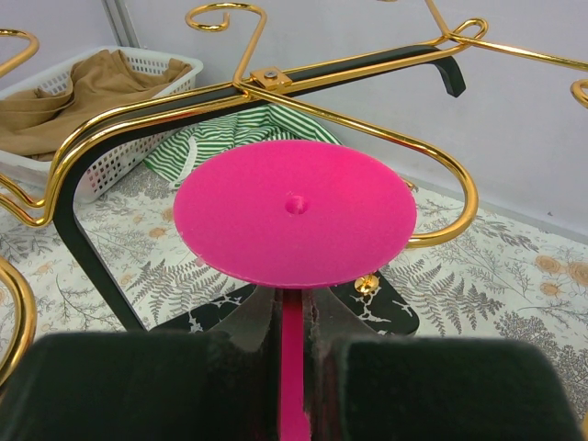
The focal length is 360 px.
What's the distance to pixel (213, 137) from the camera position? Approximately 61.4 centimetres
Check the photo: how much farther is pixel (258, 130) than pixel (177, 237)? Approximately 14.0 centimetres
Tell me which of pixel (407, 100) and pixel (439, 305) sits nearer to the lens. Pixel (439, 305)
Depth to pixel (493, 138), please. Approximately 47.8 centimetres
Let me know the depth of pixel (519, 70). Approximately 41.3 centimetres
